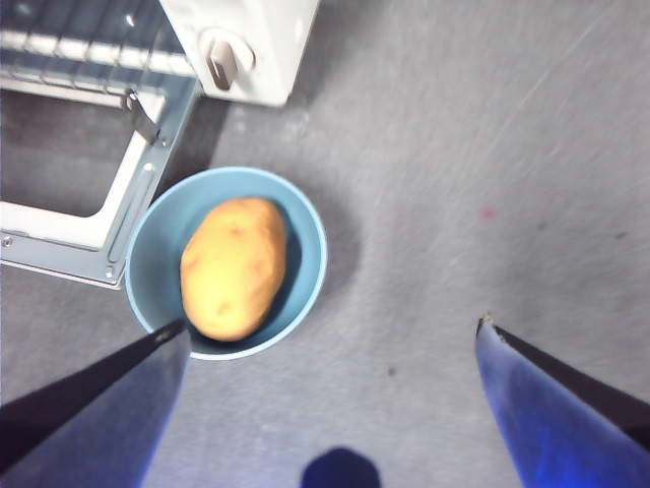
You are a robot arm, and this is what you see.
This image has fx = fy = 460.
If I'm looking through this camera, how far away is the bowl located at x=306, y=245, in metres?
approximately 0.306m
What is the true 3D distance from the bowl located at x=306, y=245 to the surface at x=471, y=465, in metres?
approximately 0.170m
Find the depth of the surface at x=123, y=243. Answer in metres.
approximately 0.305m
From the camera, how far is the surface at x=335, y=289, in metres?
approximately 0.321m
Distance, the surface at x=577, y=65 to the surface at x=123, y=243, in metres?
approximately 0.369m
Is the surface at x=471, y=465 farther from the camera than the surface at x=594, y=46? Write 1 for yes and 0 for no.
0
